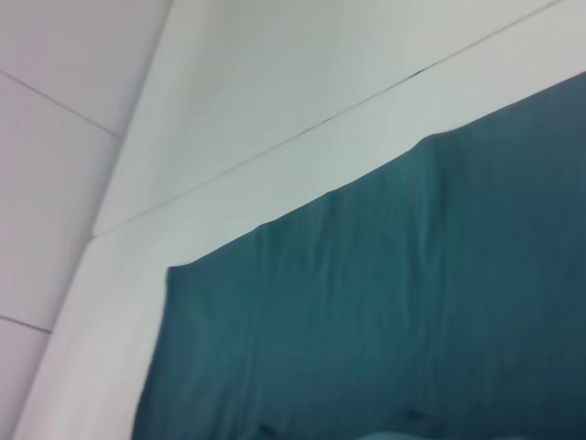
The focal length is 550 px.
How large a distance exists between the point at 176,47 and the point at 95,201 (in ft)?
1.08

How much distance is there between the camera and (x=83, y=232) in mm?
997

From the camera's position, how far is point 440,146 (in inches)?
16.28

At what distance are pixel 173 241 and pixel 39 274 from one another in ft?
1.17

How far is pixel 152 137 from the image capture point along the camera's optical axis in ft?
3.12

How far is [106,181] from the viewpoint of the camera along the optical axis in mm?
1043

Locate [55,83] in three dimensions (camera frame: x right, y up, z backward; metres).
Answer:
(-0.440, 0.248, -1.013)

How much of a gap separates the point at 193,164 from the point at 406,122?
389mm

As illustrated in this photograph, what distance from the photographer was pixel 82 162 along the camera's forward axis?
3.341ft

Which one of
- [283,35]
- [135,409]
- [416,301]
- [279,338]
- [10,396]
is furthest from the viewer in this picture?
[10,396]

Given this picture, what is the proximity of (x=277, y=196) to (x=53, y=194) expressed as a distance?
1.893ft

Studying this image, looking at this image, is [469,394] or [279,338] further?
[279,338]

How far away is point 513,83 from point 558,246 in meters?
0.13

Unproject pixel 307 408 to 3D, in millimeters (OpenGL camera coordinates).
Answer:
(6, -137, -407)

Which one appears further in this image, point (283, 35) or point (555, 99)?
point (283, 35)

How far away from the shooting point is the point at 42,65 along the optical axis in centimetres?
100.4

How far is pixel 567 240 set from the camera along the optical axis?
1.008ft

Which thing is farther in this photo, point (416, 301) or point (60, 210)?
point (60, 210)

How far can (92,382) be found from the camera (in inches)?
28.21

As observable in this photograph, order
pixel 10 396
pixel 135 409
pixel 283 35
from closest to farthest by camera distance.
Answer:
pixel 135 409 < pixel 283 35 < pixel 10 396

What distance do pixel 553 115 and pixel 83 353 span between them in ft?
2.21

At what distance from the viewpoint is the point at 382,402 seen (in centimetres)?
35.8

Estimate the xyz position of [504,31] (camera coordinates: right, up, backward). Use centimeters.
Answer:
(15.2, 14.0, -41.5)
